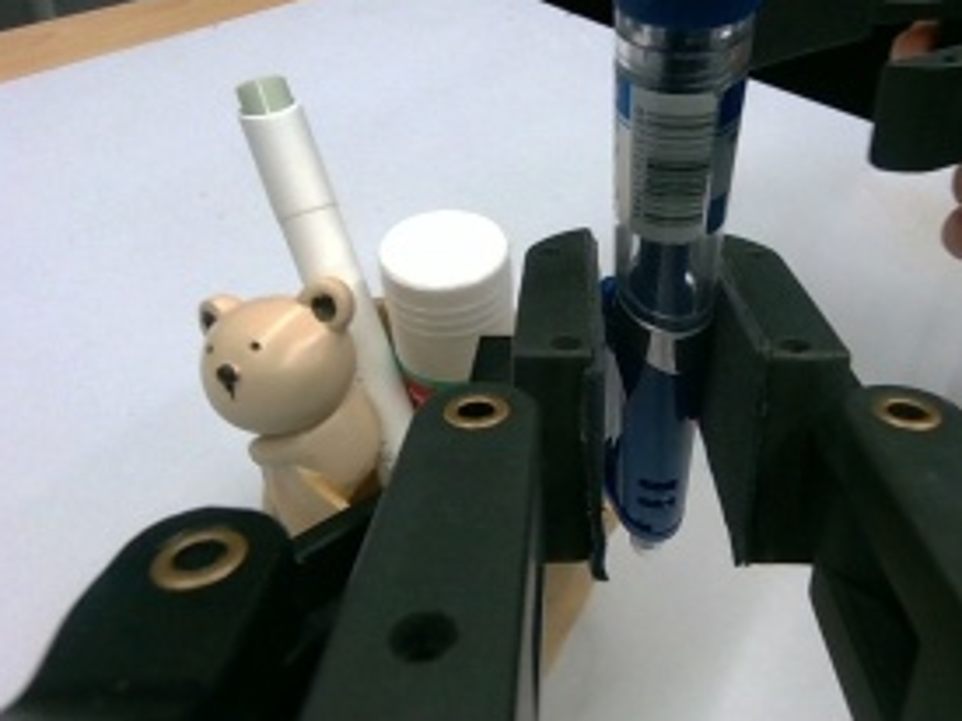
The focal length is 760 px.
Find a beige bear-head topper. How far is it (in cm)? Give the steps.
Pixel: (285, 390)
Endpoints: (228, 420), (365, 391)
Span in the image = √((365 − 228)² + (420 − 391)²) = 140 px
Real span ≈ 2.4 cm
Depth = focal length × real span ÷ span in the image = 760 × 2.4 ÷ 140 = 13.0 cm
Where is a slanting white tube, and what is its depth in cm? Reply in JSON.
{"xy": [274, 120], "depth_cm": 15.0}
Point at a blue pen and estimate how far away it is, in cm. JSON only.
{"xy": [687, 89], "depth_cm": 5.8}
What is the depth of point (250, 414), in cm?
13.1
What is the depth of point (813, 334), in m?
0.07
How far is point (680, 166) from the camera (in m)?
0.06
